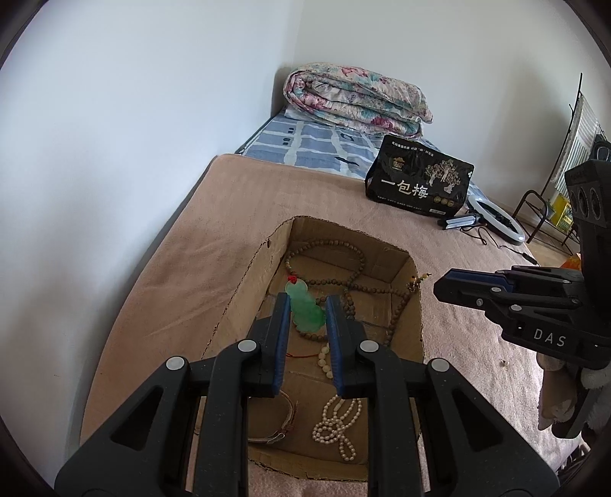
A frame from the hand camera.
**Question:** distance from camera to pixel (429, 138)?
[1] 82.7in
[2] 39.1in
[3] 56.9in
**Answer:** [3]

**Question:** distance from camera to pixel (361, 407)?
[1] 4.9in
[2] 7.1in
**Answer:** [2]

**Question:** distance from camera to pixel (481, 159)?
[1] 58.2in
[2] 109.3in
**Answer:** [1]

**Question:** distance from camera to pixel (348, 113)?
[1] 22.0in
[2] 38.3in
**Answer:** [2]

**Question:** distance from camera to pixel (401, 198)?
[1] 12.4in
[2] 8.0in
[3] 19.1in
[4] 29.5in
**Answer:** [3]

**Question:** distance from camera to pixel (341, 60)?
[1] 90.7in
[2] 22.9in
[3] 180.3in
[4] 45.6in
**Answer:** [4]

